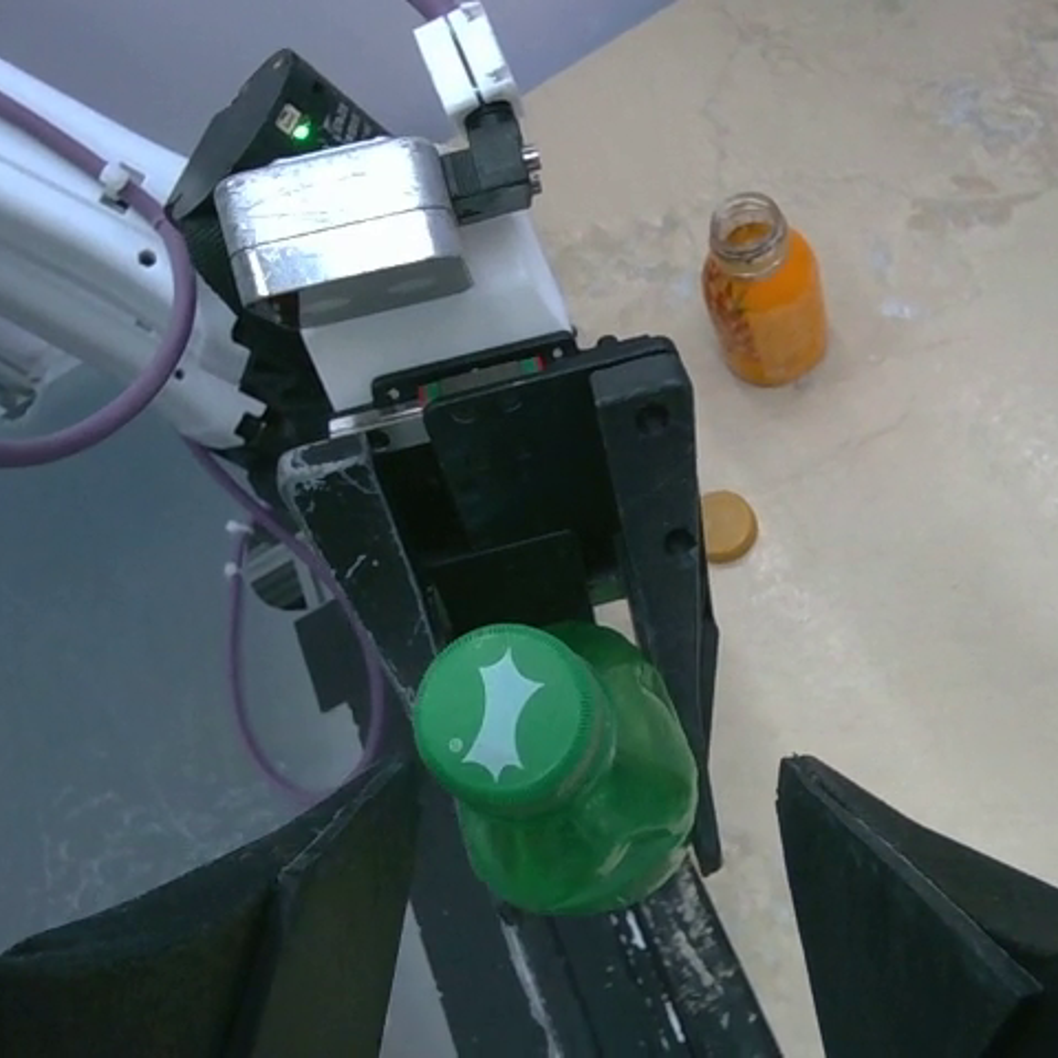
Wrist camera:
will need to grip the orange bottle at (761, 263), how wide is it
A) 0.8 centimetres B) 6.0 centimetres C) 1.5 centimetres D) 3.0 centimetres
B
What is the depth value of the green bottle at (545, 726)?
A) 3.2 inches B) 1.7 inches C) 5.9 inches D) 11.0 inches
C
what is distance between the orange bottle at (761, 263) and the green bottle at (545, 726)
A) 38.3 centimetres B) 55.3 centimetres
A
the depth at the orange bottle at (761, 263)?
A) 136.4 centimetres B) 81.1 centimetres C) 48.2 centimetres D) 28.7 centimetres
C
